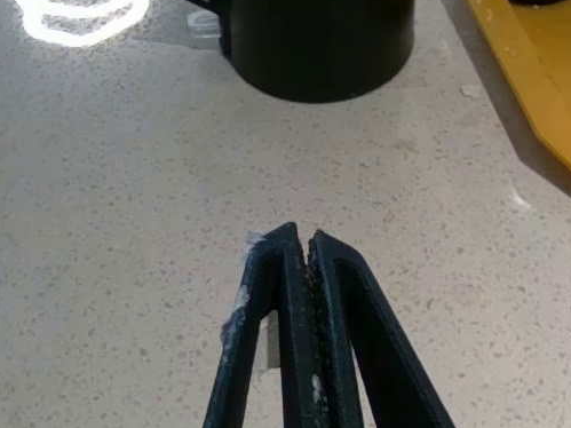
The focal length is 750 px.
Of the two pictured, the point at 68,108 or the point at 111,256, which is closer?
the point at 111,256

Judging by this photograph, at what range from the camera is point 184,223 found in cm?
47.3

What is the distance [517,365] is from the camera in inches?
15.57

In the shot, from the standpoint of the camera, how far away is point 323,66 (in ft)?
1.681

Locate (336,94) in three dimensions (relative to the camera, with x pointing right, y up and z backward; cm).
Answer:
(3.4, 8.2, -53.0)

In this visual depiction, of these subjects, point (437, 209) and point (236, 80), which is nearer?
point (437, 209)

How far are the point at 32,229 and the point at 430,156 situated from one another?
0.868 feet

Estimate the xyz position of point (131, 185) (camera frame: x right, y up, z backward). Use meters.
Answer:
(-0.105, 0.019, -0.498)

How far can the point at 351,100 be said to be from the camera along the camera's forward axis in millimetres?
534

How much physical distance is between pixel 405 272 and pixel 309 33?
17.0 cm

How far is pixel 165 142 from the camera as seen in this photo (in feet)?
1.709

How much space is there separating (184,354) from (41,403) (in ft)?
0.278

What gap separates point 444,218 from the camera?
0.463 m

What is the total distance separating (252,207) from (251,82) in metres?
0.117

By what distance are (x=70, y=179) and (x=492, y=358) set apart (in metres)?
0.297

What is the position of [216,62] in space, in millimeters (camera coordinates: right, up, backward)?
(-53, 113, -571)

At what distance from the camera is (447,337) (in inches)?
16.09

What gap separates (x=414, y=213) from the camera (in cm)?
46.6

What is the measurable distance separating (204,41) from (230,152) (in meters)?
0.123

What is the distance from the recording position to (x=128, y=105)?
54.8 cm
